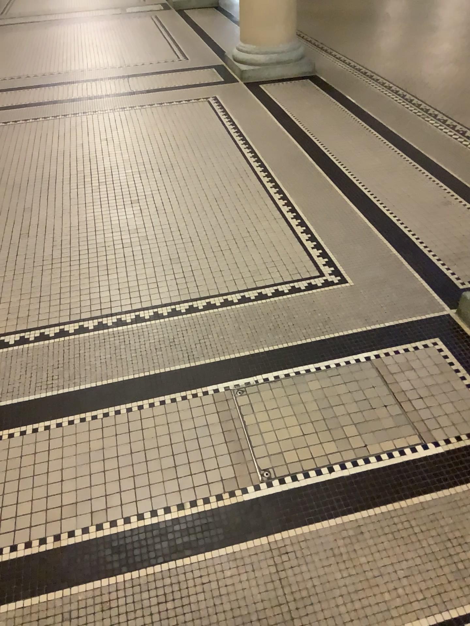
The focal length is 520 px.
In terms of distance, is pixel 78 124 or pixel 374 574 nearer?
pixel 374 574

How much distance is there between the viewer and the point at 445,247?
255 centimetres

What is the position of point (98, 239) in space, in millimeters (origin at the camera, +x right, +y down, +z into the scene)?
(-731, -359, 2785)

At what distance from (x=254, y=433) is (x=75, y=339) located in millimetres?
890

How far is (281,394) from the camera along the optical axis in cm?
188

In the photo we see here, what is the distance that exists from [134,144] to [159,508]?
118 inches

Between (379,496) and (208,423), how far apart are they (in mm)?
601

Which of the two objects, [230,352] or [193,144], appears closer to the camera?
[230,352]

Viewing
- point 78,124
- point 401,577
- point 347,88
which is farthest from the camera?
point 347,88

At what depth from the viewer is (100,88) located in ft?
16.1

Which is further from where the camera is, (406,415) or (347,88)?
(347,88)

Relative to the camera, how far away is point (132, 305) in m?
2.33

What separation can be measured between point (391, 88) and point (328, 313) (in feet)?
10.9

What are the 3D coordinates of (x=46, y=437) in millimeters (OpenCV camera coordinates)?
(-637, 447, 1762)

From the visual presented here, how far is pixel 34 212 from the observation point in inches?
121

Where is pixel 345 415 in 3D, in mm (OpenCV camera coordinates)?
(383, 377, 1786)

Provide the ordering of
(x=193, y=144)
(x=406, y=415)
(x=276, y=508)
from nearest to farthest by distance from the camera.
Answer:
(x=276, y=508) < (x=406, y=415) < (x=193, y=144)

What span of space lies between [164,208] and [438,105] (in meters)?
2.61

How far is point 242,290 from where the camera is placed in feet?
7.81

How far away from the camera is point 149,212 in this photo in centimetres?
300

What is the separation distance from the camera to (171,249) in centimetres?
268

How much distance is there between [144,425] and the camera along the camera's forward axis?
1.80m

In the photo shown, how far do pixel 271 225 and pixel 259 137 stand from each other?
1.31 meters
